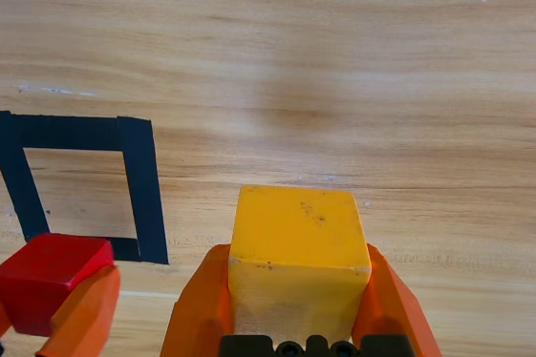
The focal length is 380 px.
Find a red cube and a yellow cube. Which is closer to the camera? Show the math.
Red cube: pixel (35, 280), depth ~ 17.4 cm
Yellow cube: pixel (300, 268), depth ~ 11.0 cm
Compare the depths: 11.0 < 17.4
Closer to the camera: yellow cube
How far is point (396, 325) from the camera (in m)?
0.099
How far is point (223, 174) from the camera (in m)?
0.228
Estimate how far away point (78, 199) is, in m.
0.242
